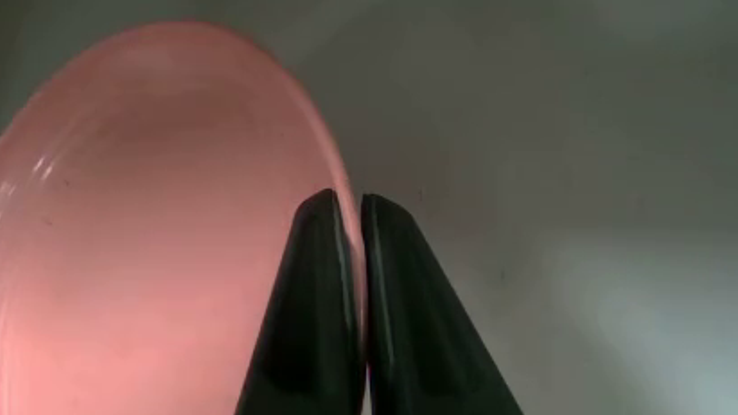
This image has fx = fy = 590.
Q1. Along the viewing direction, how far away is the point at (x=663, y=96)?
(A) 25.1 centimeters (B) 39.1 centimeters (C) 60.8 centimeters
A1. (A) 25.1 centimeters

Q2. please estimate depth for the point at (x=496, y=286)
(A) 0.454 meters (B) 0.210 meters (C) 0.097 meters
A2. (B) 0.210 meters

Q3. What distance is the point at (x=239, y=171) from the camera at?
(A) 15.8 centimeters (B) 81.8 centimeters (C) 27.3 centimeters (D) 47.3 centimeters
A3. (A) 15.8 centimeters

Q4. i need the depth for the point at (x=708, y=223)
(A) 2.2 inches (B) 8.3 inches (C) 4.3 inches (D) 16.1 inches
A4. (B) 8.3 inches

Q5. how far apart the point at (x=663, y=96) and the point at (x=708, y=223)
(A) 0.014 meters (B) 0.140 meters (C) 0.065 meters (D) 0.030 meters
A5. (C) 0.065 meters

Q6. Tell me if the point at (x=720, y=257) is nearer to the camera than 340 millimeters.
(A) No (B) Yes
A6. (B) Yes

